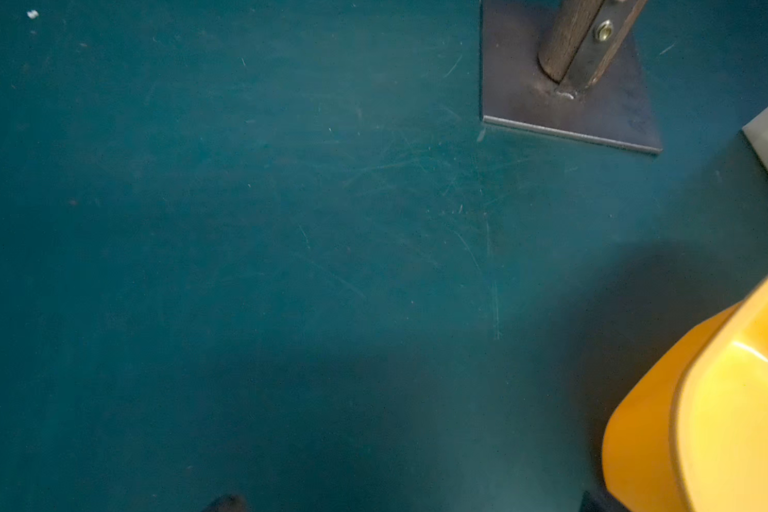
To bring the jaws onto the metal base plate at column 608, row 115 vertically in the wrist view, the gripper should travel 85 mm up.
To line the gripper up with the metal base plate, it needs to move 145 mm to the right.
Only counting the approach direction, the metal base plate is forward of the fingertip plane by 227 mm.
